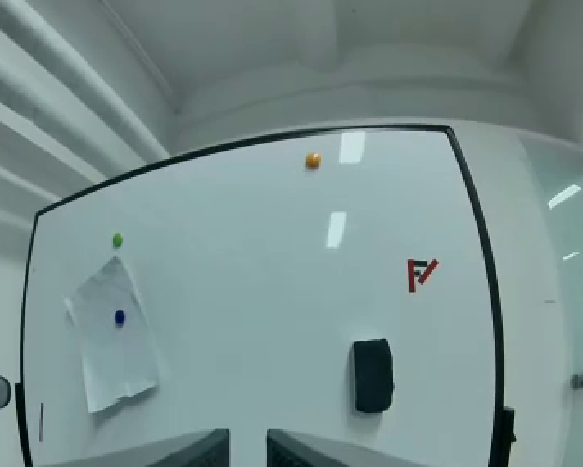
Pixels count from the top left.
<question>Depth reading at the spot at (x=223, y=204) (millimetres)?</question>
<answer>around 507 mm</answer>
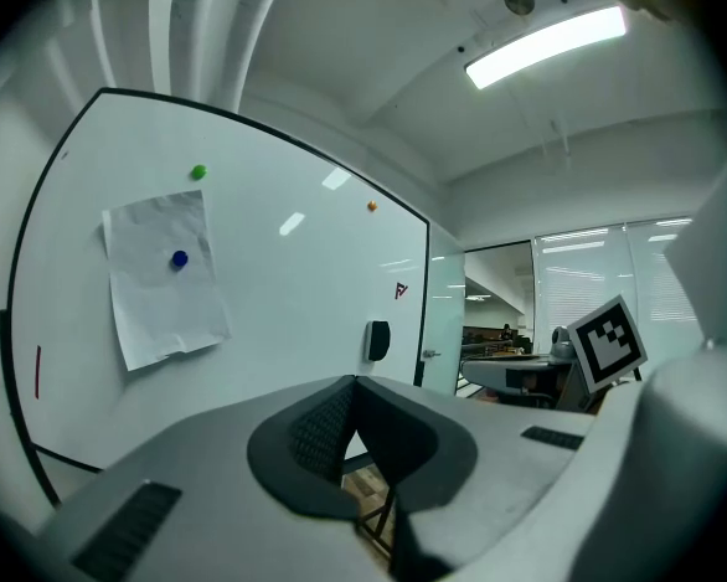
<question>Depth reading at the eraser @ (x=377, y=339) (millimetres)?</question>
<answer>around 526 mm</answer>
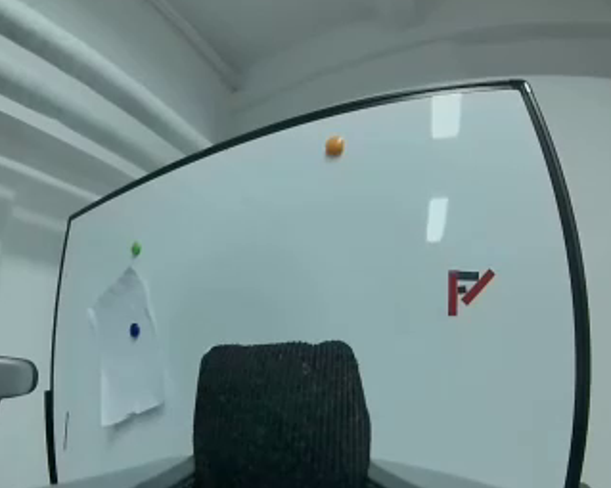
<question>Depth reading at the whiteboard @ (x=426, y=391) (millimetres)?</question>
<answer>around 311 mm</answer>
